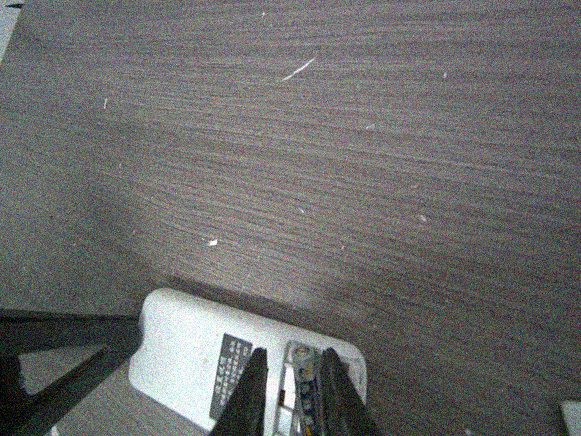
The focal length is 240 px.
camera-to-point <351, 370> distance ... 4.2 inches.
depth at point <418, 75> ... 5.1 inches.
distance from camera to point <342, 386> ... 2.6 inches.
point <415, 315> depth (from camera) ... 4.3 inches.
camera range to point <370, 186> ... 5.0 inches.
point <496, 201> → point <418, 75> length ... 2.8 inches.
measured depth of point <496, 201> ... 4.2 inches.
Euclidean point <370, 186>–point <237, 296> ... 3.8 inches.
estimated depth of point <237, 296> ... 5.7 inches.
